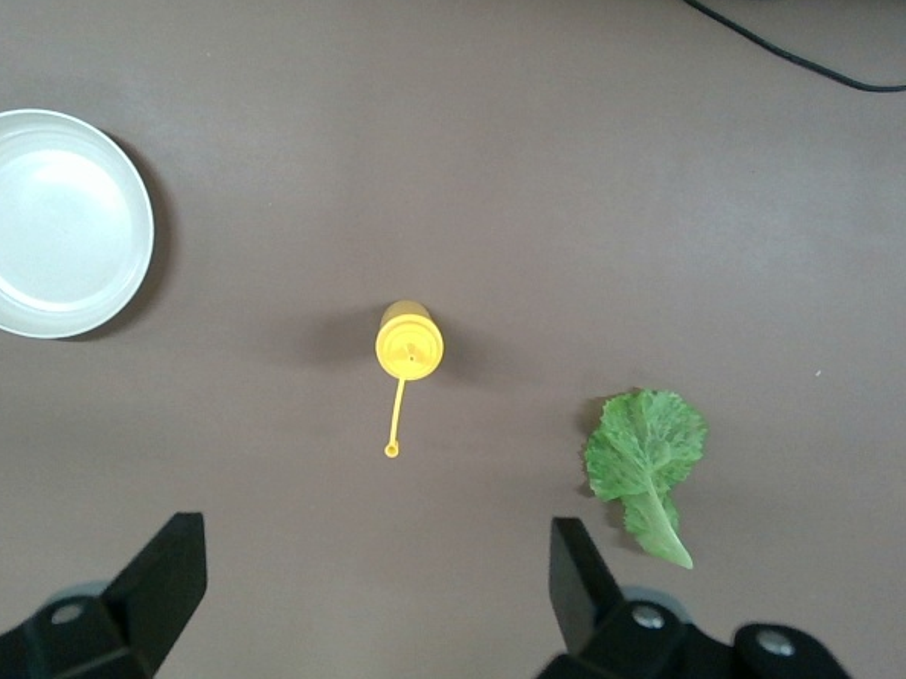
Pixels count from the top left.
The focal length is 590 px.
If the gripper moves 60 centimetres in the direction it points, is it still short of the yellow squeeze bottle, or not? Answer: No
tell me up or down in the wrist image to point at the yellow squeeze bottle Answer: Up
